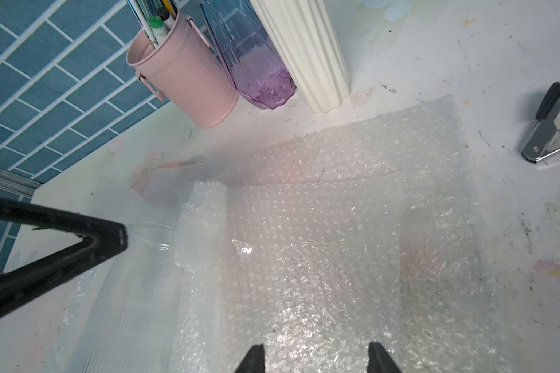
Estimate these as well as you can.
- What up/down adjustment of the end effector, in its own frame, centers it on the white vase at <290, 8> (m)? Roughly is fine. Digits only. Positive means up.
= 0.14
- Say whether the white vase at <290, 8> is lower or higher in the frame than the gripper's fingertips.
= higher
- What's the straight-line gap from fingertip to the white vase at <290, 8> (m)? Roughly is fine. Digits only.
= 0.24
